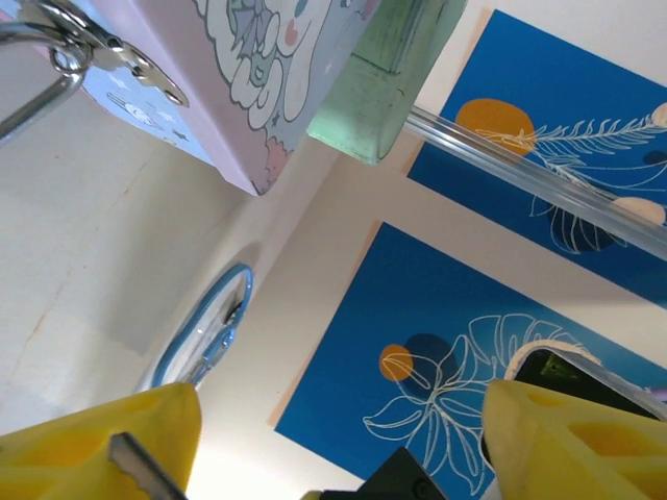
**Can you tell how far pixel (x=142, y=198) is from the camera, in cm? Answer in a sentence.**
The camera is separated from pixel (x=142, y=198) by 22.3 cm.

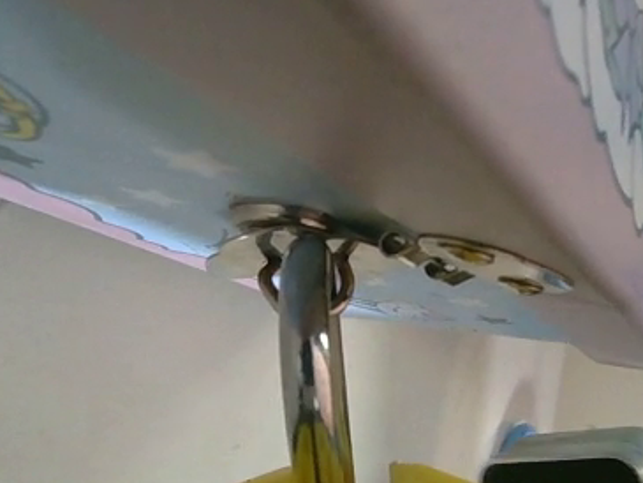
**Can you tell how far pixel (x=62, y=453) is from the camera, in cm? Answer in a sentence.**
The camera is separated from pixel (x=62, y=453) by 11.5 cm.

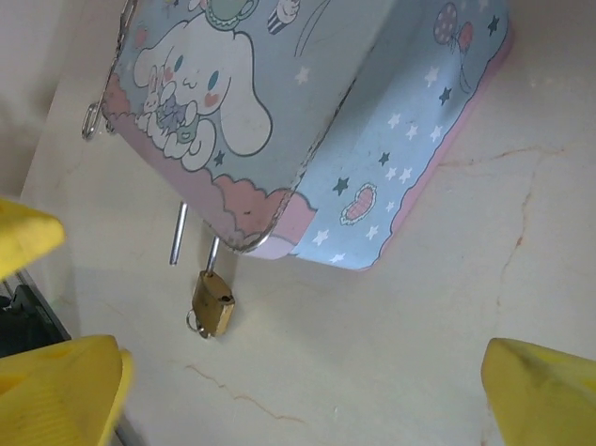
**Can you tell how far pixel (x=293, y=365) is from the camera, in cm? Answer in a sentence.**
The camera is separated from pixel (x=293, y=365) by 18.3 cm.

